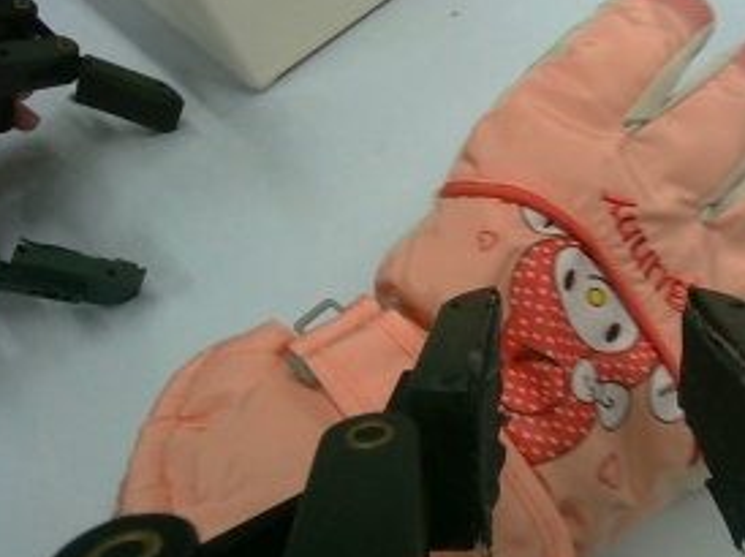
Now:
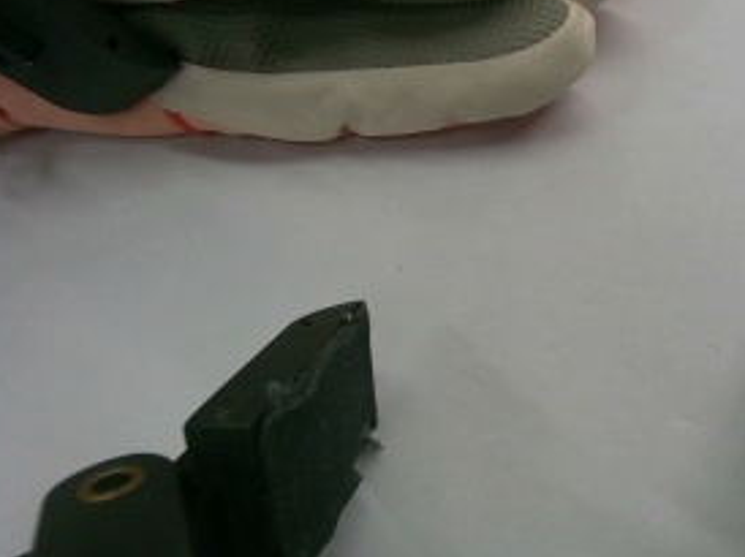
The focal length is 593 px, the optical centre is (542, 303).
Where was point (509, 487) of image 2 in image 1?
out of view
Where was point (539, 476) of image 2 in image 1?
out of view
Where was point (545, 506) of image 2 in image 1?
out of view
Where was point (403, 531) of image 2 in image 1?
out of view
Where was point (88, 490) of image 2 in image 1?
on the gripper
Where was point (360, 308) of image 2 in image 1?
on the gripper
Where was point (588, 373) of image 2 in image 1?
out of view
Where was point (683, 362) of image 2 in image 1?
out of view
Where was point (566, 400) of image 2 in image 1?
out of view
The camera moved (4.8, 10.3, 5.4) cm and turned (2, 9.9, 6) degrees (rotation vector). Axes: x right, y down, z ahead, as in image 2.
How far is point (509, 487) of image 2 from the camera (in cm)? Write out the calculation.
In image 1: out of view, so can't triangulate
Estimated depth ≈ 10.0 cm
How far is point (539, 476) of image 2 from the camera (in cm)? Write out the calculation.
In image 1: out of view, so can't triangulate
Estimated depth ≈ 10.1 cm
